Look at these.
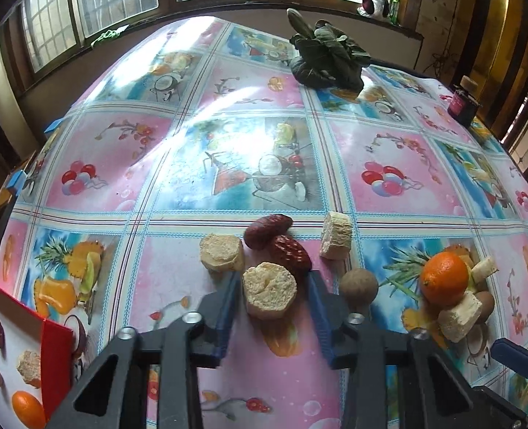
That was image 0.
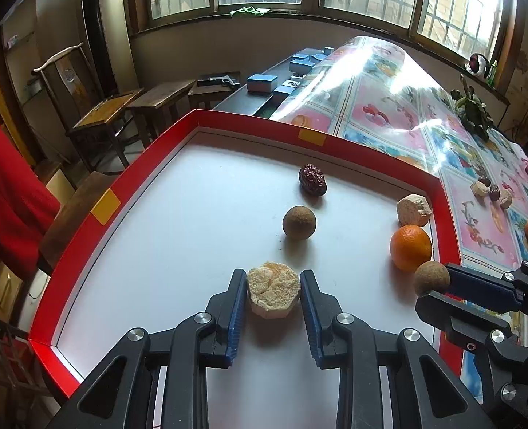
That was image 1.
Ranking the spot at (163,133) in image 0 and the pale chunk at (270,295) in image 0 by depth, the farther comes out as the spot at (163,133) in image 0.
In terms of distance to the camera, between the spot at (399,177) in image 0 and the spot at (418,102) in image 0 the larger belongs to the spot at (418,102) in image 0.
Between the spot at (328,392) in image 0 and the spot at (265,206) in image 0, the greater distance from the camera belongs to the spot at (265,206) in image 0.
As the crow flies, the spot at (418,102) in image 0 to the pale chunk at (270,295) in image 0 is 15.9 inches.
